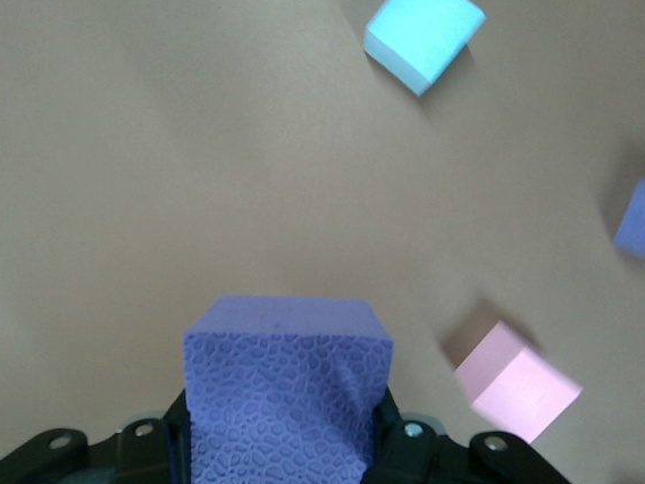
Q: How far is the purple foam cube at pixel (286, 399) from where the picture was taken?
A: About 12.7 centimeters
